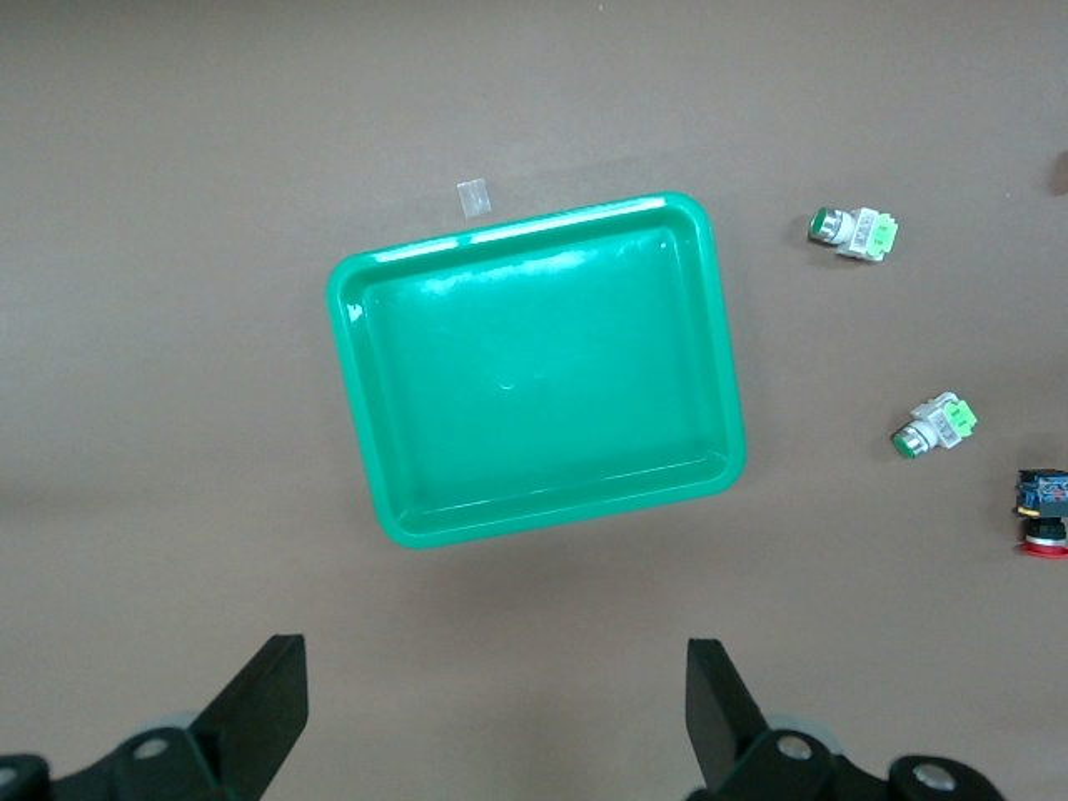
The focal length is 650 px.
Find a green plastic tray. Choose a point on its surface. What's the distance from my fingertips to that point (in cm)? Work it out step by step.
Where the fingertips would meet: at (498, 652), depth ~ 16.4 cm
Green plastic tray: at (539, 367), depth ~ 59.7 cm
Forward = object depth - fingertip depth = 59.7 - 16.4 = 43.3 cm
Right of the fingertips ~ 1.1 cm
Down from the fingertips ~ -9.9 cm
Distance = sqrt(forward**2 + right**2 + down**2) = sqrt(43.3**2 + 1.1**2 + (-9.9)**2) = 44.4 cm
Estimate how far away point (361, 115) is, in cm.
55.7
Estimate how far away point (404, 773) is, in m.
0.667
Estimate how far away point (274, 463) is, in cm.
61.0
